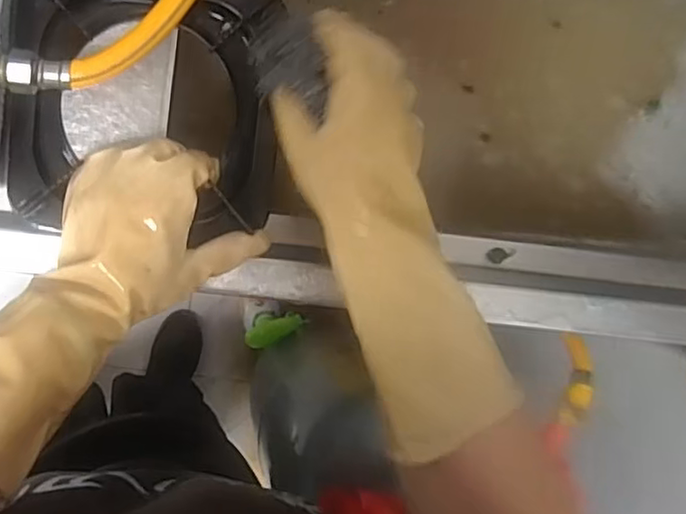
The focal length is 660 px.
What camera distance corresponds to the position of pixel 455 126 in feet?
2.107

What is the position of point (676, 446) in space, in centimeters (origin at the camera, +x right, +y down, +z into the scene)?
(30.0, 17.8, 71.6)

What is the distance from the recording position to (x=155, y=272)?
391mm

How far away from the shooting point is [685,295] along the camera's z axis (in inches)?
21.64

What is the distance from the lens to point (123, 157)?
38.9cm

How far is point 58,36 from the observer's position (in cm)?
39.0

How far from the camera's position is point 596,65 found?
654 mm

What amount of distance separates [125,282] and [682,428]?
1.864 feet

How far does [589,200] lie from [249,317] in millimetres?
616

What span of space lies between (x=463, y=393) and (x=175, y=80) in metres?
0.265

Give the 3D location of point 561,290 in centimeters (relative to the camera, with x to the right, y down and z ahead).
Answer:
(14.9, 2.3, 52.5)

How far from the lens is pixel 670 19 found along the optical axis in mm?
657

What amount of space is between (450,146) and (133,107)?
323 millimetres

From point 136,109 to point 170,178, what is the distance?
7.6 cm

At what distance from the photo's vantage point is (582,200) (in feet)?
2.175

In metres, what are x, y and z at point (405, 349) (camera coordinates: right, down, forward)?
(0.028, 0.049, 0.375)

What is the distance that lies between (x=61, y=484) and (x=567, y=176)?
1.685ft

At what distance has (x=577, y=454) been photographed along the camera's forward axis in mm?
808
